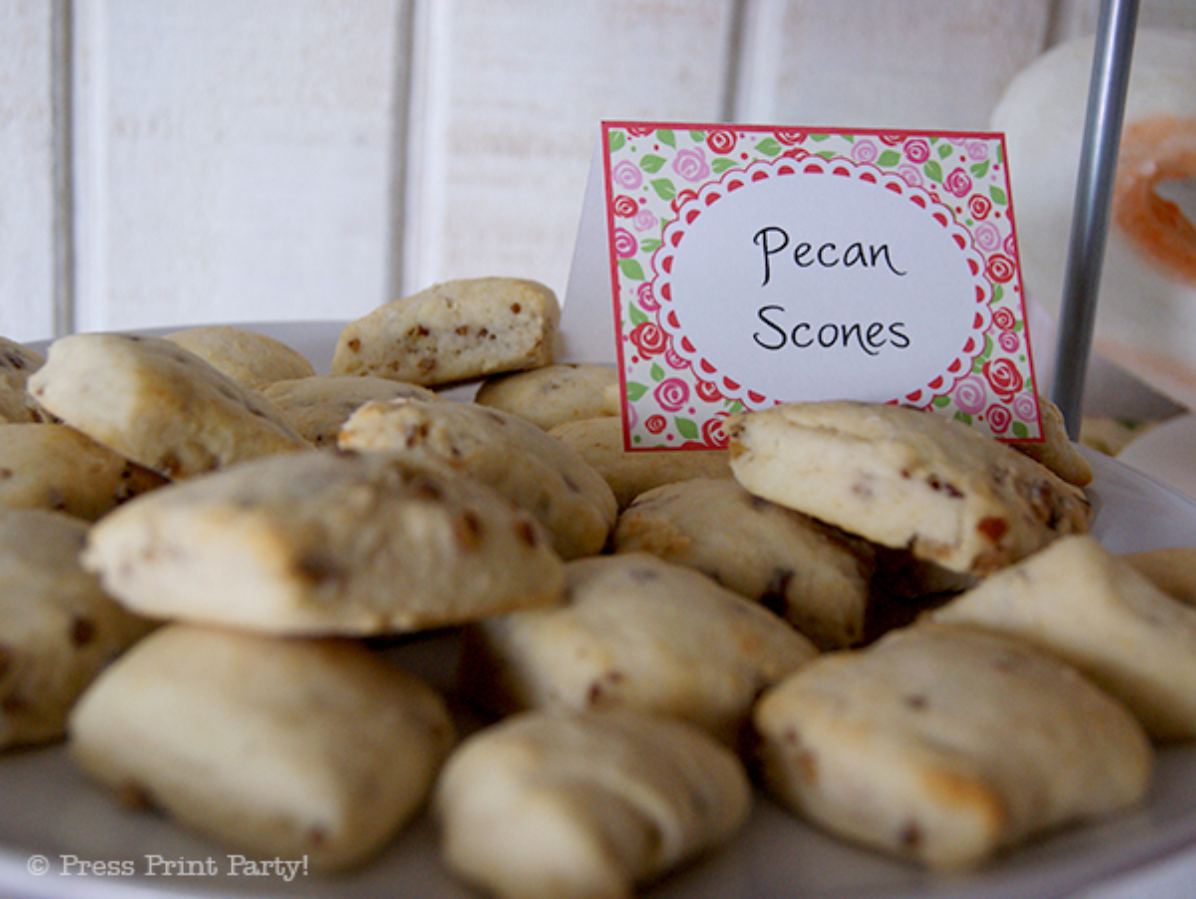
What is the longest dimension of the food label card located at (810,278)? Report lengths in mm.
About 96mm.
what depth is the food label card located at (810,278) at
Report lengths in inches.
It's roughly 14.1in from the lens.
